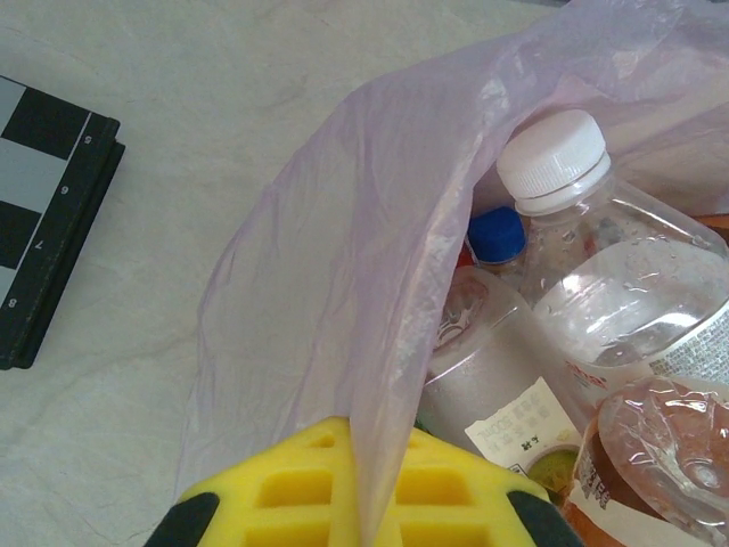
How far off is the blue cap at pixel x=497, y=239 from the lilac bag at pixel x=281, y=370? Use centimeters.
Around 20.9 cm

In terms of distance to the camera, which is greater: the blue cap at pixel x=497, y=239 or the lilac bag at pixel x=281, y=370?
The lilac bag

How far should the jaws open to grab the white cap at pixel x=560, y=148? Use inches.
Around 1.3 in

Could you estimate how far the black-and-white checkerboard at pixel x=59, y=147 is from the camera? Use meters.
Around 0.299 m

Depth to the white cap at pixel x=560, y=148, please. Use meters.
Around 0.135 m

